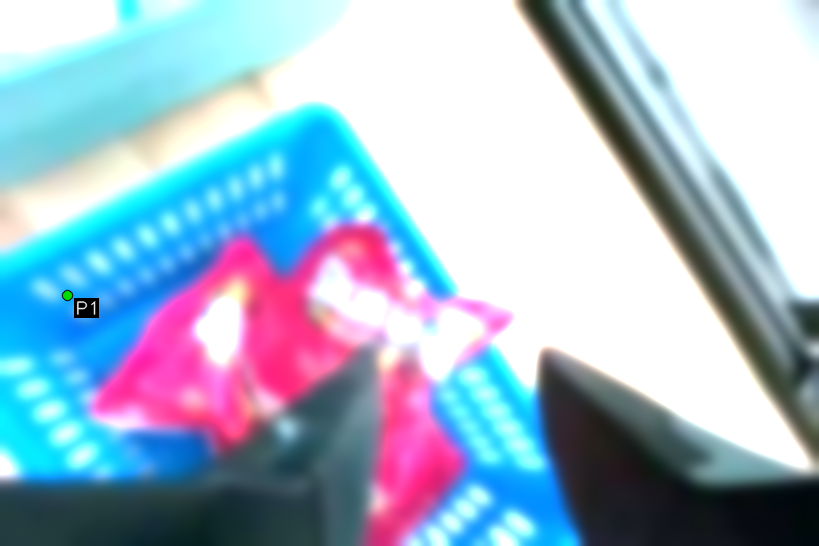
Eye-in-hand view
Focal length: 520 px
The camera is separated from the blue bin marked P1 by 143 millimetres.
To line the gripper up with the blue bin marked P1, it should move 109 millimetres to the left and 3 millimetres up.
